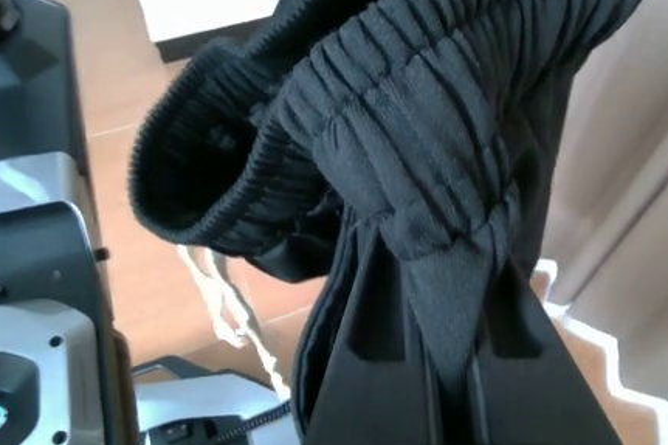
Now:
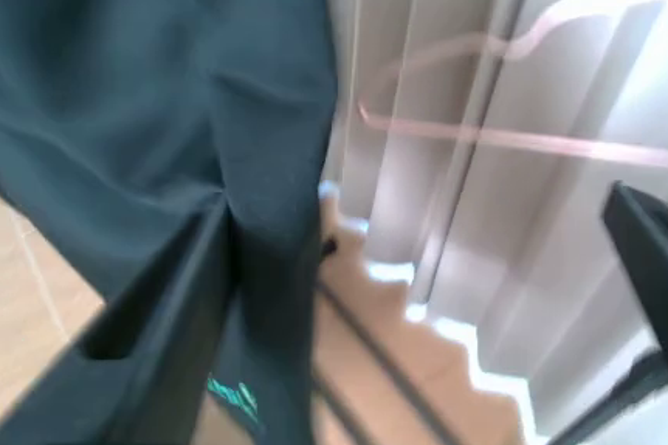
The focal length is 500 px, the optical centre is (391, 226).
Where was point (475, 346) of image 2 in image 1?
[615, 356]
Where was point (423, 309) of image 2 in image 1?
[571, 305]
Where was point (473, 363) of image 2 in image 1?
[612, 371]
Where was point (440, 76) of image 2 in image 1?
[661, 79]
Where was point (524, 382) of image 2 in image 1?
[667, 404]
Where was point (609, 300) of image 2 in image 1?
out of view
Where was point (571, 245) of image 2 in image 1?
out of view
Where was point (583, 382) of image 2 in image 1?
out of view
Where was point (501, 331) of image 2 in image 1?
[659, 350]
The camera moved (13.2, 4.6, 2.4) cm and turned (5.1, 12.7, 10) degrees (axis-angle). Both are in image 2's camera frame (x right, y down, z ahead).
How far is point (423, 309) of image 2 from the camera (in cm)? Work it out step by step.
Same point in image 1: (571, 305)
Lens distortion: small
Without the rotation = (571, 305) rotated by (-5.1, -12.7, -10) degrees = (470, 324)
Shift in x = 470 - 423 = 47 px
Pixels from centre = 470 - 391 = 79 px
Depth = (focal length * move right - pixels from centre * move ahead) / shift = (500 * 13.2 - 79 * 2.4) / 47 = (6600 - 189.6) / 47 = 6410.4 / 47 = 136.4 cm
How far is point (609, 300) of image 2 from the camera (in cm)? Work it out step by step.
Same point in image 1: out of view, so can't triangulate
Depth by eye ≈ 87.9 cm
